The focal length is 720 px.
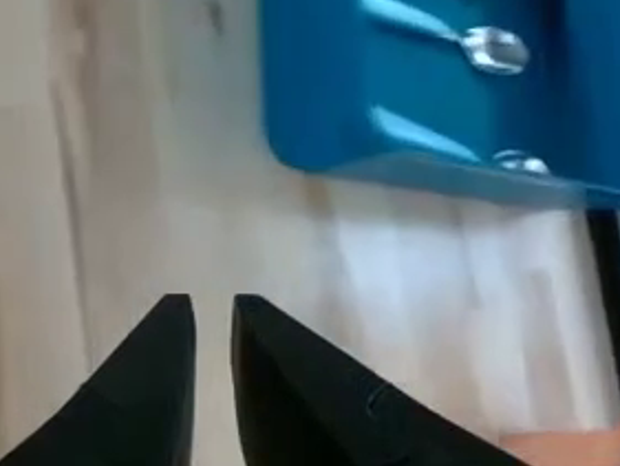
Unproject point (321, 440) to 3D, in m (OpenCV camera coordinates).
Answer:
(0.001, 0.020, 0.072)

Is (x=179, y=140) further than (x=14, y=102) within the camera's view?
Yes

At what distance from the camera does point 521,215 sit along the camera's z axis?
45.4 cm

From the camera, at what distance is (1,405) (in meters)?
0.229

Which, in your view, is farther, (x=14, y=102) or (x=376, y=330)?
(x=376, y=330)

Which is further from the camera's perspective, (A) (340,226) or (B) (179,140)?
(A) (340,226)

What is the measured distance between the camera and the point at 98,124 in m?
0.268

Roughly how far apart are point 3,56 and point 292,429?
0.215m

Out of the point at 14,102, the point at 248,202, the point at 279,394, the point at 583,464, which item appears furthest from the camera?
the point at 583,464

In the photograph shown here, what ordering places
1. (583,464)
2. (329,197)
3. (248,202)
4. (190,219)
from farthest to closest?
(583,464) → (329,197) → (248,202) → (190,219)

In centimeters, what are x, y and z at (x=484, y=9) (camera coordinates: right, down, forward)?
(10.2, -13.4, 45.6)

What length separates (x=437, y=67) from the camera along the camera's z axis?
41.8cm

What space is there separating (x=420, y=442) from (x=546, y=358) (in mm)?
405

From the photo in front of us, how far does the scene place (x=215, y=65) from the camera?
31.3 cm

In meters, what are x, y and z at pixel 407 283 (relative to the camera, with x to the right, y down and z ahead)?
(0.046, 0.025, 0.378)

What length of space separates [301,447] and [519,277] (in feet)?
1.263

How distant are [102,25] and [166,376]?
9.10 inches

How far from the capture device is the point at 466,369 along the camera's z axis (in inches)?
15.79

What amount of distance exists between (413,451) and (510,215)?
0.396 metres

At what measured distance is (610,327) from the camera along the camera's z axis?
501 millimetres

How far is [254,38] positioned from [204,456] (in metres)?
0.184

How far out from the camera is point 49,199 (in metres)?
0.250

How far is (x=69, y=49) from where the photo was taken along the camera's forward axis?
263 millimetres
